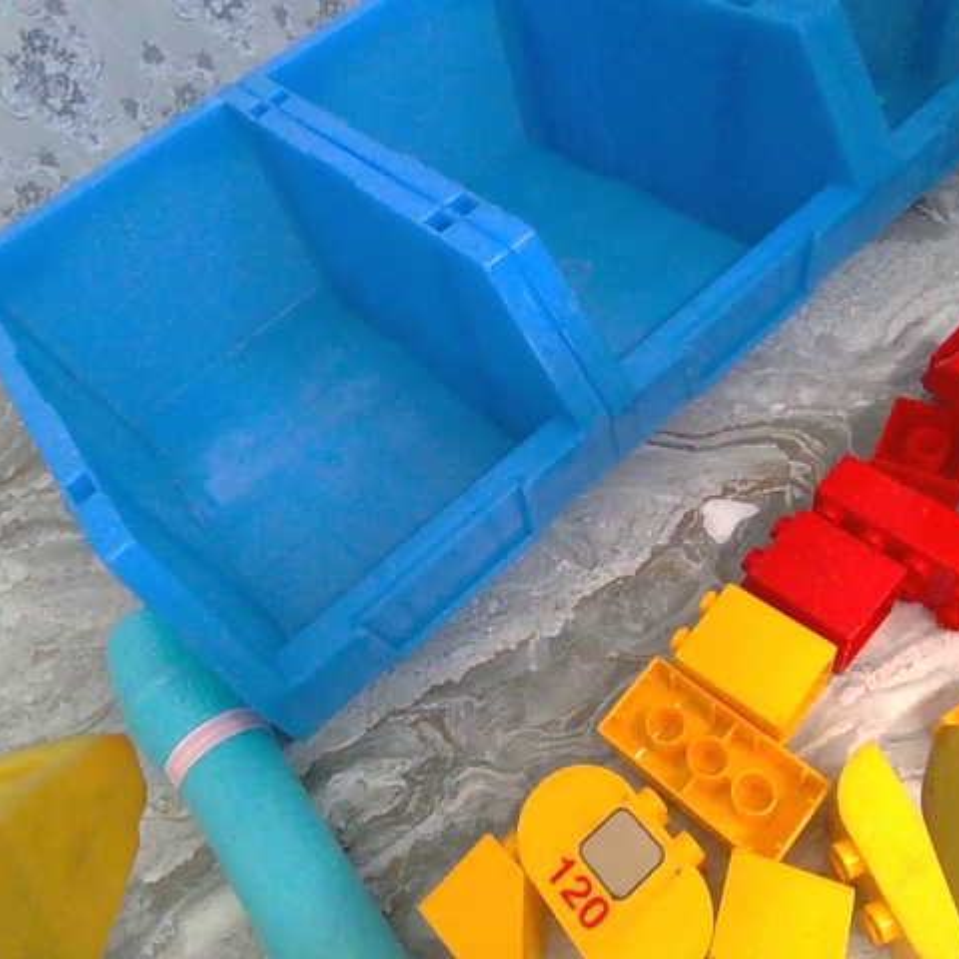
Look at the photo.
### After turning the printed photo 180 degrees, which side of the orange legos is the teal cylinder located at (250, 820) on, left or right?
Right

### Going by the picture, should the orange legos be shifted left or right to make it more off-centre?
Right

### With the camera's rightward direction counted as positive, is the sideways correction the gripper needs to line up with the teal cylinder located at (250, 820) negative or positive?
Negative

